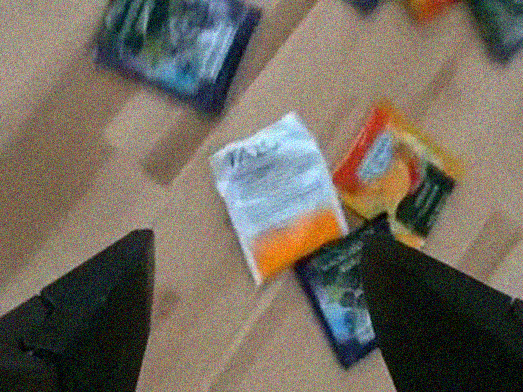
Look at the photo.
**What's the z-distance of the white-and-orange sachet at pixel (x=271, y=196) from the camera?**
approx. 11.2 inches

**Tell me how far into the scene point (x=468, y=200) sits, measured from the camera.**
approx. 13.4 inches

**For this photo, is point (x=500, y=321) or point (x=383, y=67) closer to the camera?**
point (x=500, y=321)

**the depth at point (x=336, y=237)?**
approx. 11.9 inches

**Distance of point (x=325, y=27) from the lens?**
approx. 11.5 inches

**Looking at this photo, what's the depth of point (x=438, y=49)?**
approx. 12.7 inches

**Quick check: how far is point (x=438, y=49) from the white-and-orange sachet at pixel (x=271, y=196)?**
approx. 5.7 inches

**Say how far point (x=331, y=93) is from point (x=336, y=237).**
approx. 3.3 inches

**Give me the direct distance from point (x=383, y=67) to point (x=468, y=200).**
approx. 4.2 inches

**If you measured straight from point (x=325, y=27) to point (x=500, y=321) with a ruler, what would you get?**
approx. 9.8 inches

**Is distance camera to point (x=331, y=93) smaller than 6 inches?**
no

